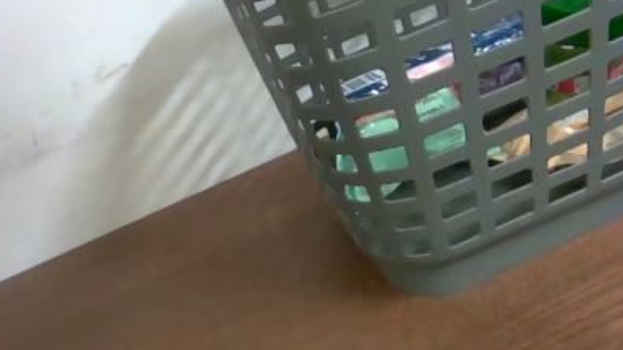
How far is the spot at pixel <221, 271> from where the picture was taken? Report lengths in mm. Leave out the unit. 459
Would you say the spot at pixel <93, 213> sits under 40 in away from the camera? yes
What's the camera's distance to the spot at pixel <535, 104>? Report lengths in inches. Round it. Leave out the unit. 11
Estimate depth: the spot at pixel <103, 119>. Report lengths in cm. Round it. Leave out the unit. 57
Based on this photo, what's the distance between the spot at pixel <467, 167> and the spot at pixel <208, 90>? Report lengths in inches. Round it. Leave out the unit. 15
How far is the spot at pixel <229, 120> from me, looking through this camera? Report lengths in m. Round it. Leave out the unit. 0.61
